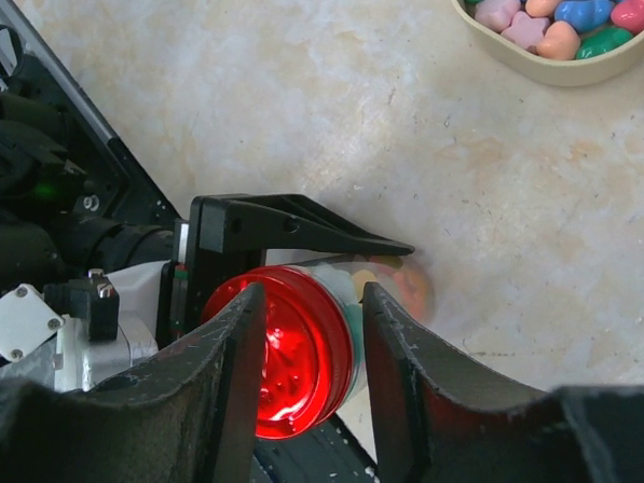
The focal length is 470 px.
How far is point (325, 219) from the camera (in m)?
0.27
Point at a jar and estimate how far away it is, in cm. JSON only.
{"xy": [312, 289], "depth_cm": 17.3}
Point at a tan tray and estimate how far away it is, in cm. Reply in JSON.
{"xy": [585, 72], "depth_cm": 20.9}
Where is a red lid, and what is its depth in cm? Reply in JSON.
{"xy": [309, 340], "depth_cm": 16.4}
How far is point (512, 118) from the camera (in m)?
0.25
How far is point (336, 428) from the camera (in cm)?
29.4
